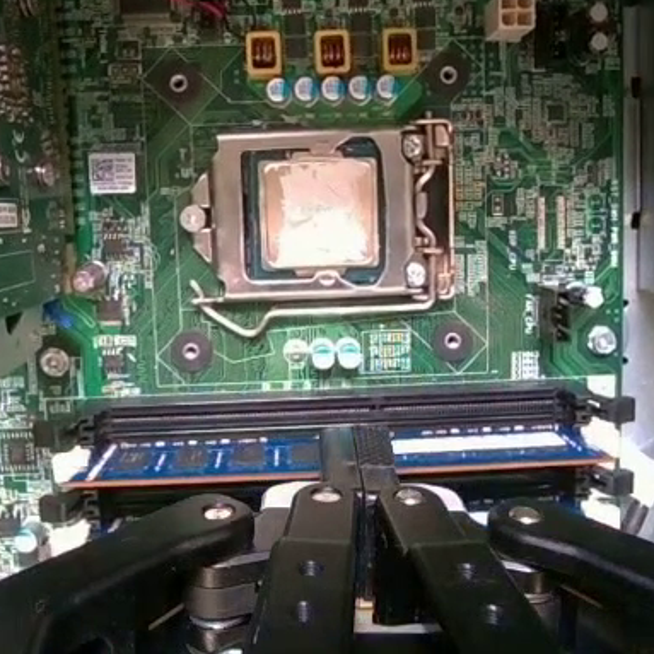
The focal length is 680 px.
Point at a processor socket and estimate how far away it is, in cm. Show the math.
Position in the image: (335, 219)
Endpoints: (191, 238), (452, 221)
Span in pixels = √((452 - 191)² + (238 - 221)²) = 262 px
True span ≈ 7.3 cm
Depth = focal length × true span / span in pixels = 680 × 7.3 / 262 = 18.9 cm
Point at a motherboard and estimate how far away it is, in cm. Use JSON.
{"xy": [183, 128], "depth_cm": 18.8}
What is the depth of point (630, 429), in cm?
20.7
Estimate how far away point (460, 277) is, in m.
0.19
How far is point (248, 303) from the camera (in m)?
0.19
